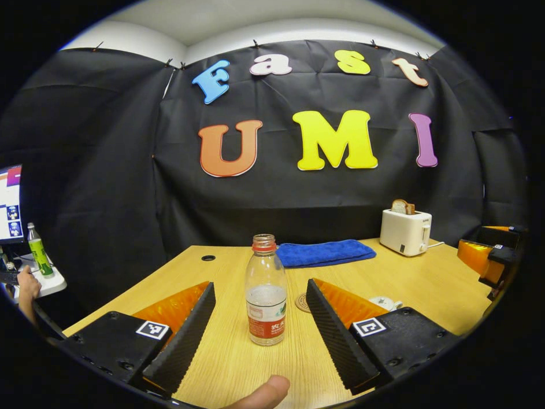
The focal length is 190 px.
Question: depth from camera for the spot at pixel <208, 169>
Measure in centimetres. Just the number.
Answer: 75.0

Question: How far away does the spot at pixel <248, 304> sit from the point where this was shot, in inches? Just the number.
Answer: 7.5

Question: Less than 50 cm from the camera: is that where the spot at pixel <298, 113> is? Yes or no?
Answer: no

